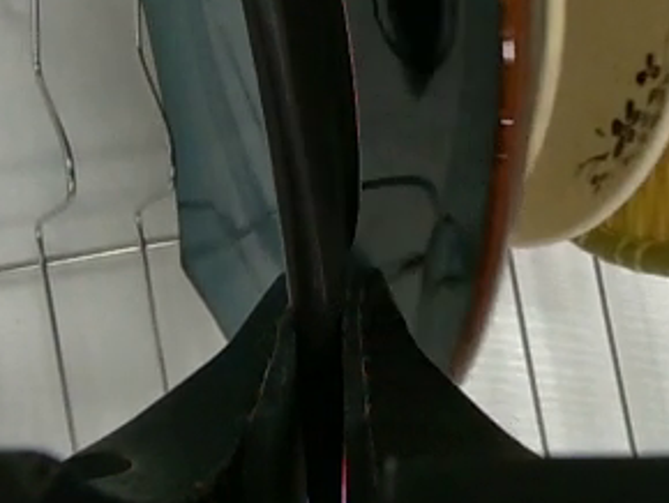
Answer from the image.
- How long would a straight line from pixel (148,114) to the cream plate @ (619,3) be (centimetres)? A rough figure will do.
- 18 centimetres.
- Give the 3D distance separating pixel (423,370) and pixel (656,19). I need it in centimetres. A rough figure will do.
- 13 centimetres.
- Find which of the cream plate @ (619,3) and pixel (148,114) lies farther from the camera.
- Pixel (148,114).
